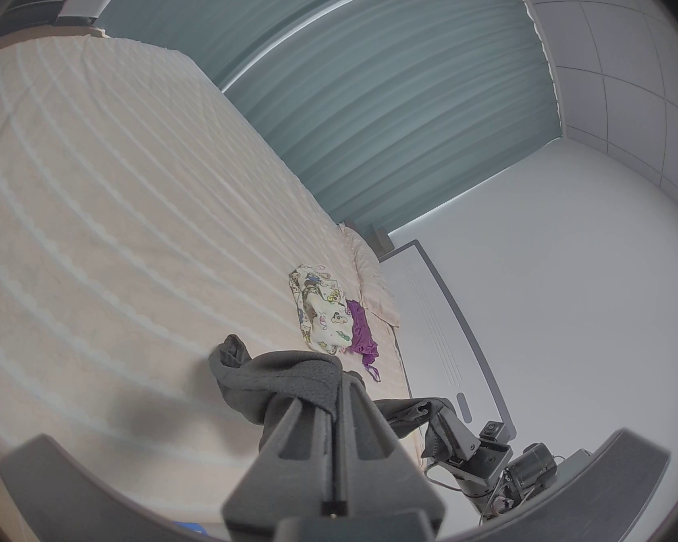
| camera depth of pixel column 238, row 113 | 90.2 cm. |
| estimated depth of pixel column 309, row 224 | 99.9 cm. |
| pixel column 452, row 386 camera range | 90.3 cm. |
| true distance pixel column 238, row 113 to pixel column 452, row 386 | 183.0 cm. |
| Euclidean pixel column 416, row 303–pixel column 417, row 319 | 11.1 cm. |
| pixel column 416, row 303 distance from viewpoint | 132.3 cm. |
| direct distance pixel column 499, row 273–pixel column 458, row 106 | 128.5 cm. |
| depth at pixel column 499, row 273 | 112.0 cm. |
